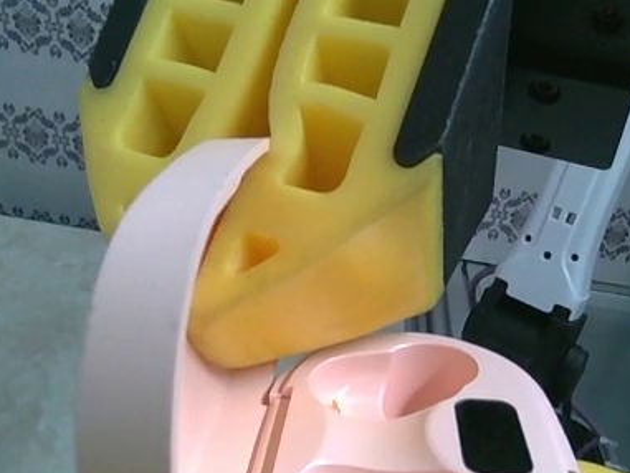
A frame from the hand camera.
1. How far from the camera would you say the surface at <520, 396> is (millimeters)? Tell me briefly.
That's 86 millimetres.
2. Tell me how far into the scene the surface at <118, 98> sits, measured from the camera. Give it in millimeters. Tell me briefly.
The surface at <118, 98> sits about 96 millimetres away.
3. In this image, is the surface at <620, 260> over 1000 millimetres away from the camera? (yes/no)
no
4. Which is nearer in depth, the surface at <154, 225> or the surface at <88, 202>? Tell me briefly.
The surface at <154, 225>.
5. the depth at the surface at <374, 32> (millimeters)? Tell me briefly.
Somewhere near 86 millimetres.
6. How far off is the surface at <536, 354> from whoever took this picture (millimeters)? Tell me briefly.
The depth is 443 millimetres.
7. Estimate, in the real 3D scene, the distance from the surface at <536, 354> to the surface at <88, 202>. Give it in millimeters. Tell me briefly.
That's roughly 607 millimetres.
